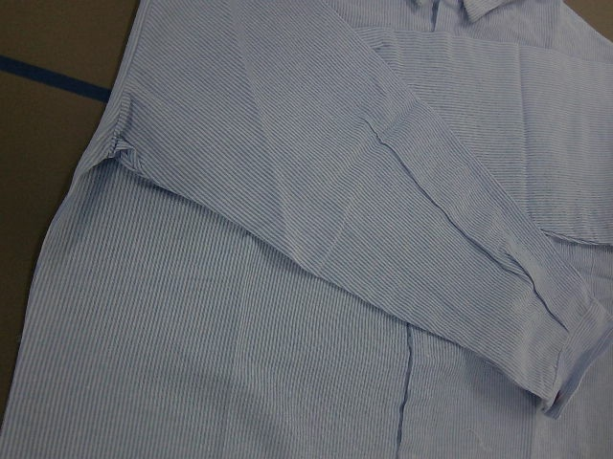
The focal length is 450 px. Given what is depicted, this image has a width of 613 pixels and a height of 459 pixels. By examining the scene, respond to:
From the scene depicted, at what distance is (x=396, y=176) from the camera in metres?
0.365

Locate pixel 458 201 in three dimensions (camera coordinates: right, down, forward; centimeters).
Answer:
(12.9, -2.6, 38.0)

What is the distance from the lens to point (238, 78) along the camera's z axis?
1.097ft

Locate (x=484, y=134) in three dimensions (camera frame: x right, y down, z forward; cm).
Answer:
(16.0, -8.8, 40.2)

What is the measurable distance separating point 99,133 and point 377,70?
0.737 ft

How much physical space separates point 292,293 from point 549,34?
0.378 metres

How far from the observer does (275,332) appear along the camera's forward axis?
31.6cm

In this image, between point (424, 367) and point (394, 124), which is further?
point (394, 124)

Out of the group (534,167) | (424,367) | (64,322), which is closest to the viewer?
(64,322)

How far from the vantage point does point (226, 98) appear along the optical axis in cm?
32.9

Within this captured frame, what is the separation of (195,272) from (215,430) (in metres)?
0.106

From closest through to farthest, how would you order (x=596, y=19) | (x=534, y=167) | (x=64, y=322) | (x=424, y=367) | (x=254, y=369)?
(x=64, y=322) < (x=254, y=369) < (x=424, y=367) < (x=534, y=167) < (x=596, y=19)

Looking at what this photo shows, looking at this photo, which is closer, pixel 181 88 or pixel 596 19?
pixel 181 88

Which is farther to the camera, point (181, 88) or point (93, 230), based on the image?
point (181, 88)

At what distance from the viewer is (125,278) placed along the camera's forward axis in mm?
290

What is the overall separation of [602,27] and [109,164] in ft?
1.713

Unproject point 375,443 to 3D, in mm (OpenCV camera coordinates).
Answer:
(51, 156, 329)

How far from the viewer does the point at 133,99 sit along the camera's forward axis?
1.008 feet

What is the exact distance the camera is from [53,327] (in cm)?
27.3

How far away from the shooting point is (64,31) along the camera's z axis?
29.9 centimetres

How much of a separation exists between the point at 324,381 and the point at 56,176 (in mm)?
228

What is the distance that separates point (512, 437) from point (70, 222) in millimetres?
377

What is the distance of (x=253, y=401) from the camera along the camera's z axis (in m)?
0.304
